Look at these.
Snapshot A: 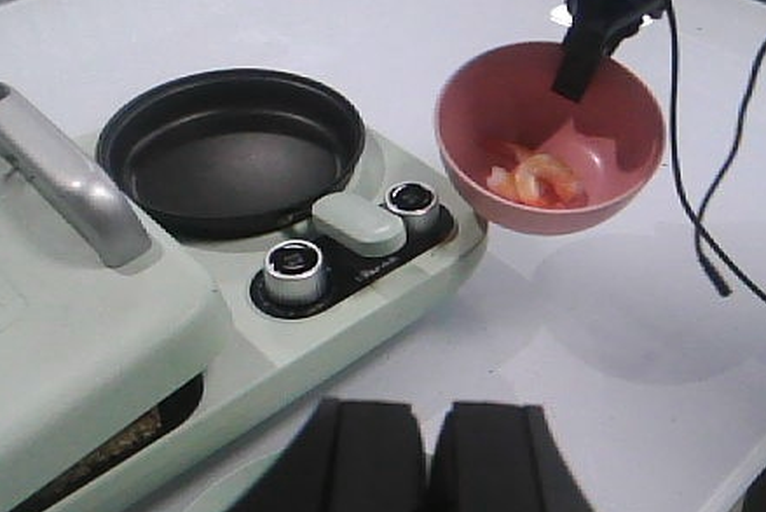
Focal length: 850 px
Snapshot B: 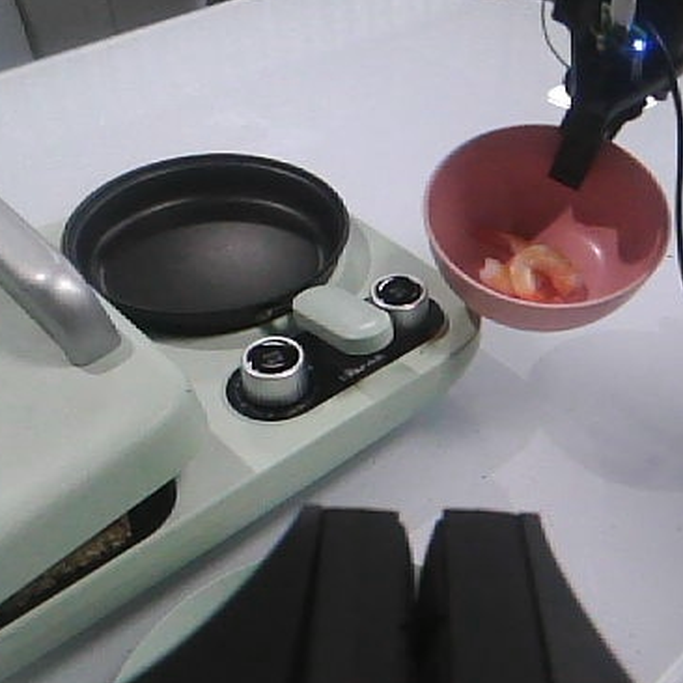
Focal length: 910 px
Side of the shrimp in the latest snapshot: right.
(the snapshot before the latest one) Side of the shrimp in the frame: right.
